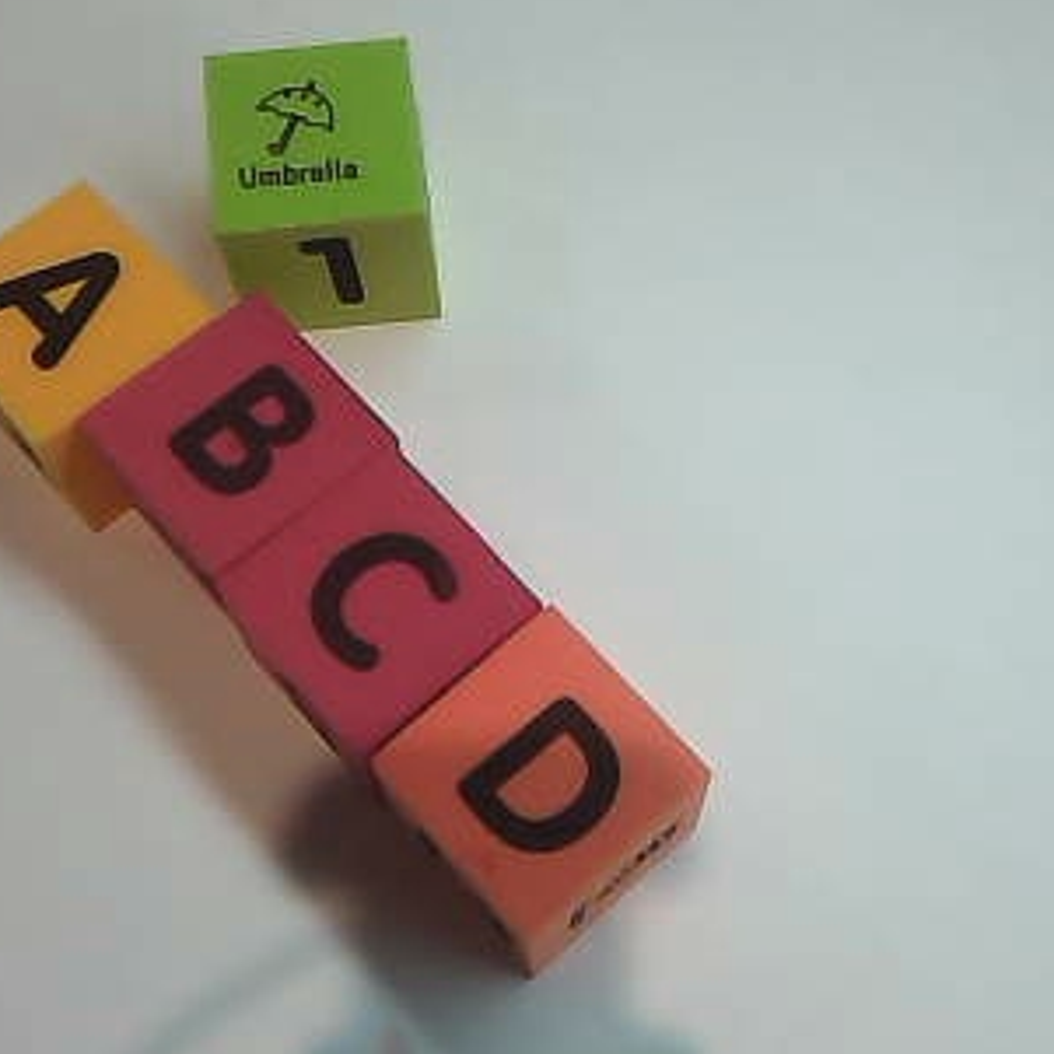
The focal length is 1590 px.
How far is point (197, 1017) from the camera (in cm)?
35.3
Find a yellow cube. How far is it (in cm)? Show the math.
Pixel: (61, 306)
Edges: (1, 418), (172, 268)
Size in pixels = √((172 - 1)² + (418 - 268)²) = 227 px
Physical size ≈ 5.1 cm
Depth = focal length × physical size / size in pixels = 1590 × 5.1 / 227 = 35.7 cm
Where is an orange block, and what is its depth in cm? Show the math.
Pixel: (544, 779)
Edges: (452, 866), (642, 700)
Size in pixels = √((642 - 452)² + (866 - 700)²) = 252 px
Physical size ≈ 5.1 cm
Depth = focal length × physical size / size in pixels = 1590 × 5.1 / 252 = 32.2 cm
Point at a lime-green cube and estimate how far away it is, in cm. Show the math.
Pixel: (309, 127)
Edges: (306, 46), (334, 325)
Size in pixels = √((334 - 306)² + (325 - 46)²) = 280 px
Physical size ≈ 6.9 cm
Depth = focal length × physical size / size in pixels = 1590 × 6.9 / 280 = 39.2 cm
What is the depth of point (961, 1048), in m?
0.35
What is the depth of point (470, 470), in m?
0.41
